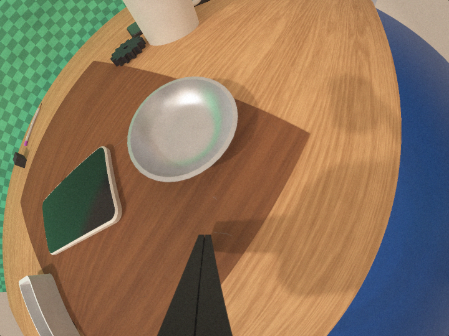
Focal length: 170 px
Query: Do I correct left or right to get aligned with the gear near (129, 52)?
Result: left
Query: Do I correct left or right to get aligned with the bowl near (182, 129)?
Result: left
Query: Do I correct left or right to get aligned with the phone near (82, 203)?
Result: left
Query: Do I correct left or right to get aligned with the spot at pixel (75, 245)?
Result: left
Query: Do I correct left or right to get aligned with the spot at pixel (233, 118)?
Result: right
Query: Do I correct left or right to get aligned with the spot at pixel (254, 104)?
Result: right
